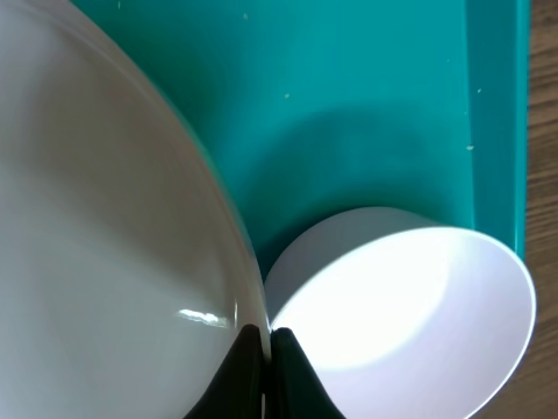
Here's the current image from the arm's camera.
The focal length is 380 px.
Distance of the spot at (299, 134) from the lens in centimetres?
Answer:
Around 15.5 cm.
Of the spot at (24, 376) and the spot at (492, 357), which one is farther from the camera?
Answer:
The spot at (492, 357).
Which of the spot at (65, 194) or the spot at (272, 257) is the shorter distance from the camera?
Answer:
The spot at (65, 194).
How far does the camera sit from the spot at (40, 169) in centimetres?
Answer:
Around 9.9 cm.
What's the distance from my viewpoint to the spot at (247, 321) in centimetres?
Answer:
Around 9.6 cm.
